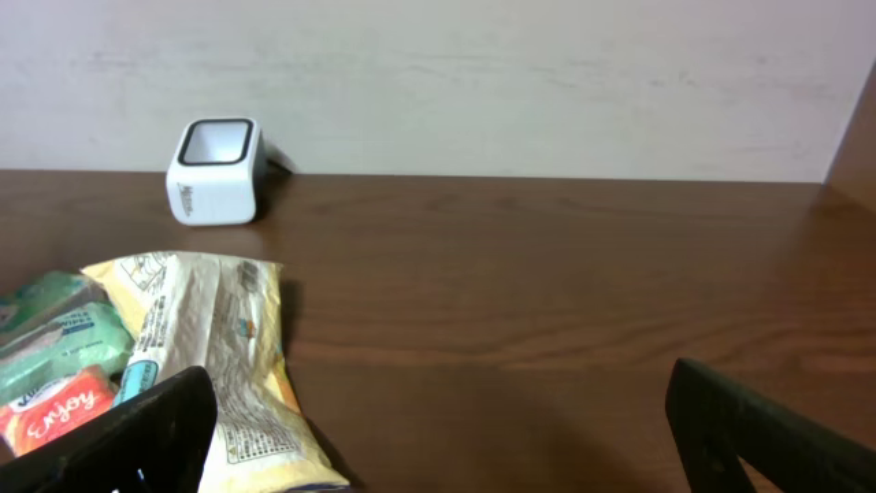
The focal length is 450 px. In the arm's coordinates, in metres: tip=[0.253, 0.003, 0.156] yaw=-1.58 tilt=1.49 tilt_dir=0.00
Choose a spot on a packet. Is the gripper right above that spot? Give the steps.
Packet: at (208, 315)
Spot straight below the gripper: below the picture
Error right in the picture ~ -0.137 m
Error up in the picture ~ 0.145 m
Picture right, in the arm's axes = (cos(yaw), sin(yaw)) = (cos(-1.58), sin(-1.58)) = (-0.009, -1.000)
Picture up, in the arm's axes = (-sin(yaw), cos(yaw)) = (1.000, -0.009)
Move = error right * picture right + error up * picture up = -0.137 * (-0.009, -1.000) + 0.145 * (1.000, -0.009) = (0.146, 0.136) m
Goal = tip + move = (0.253, 0.003) + (0.146, 0.136) = (0.399, 0.139) m
Distance to move = sqrt(0.146**2 + 0.136**2) = 0.200 m
Lined up (within 0.02 m)? 0.200 >= 0.02, so no
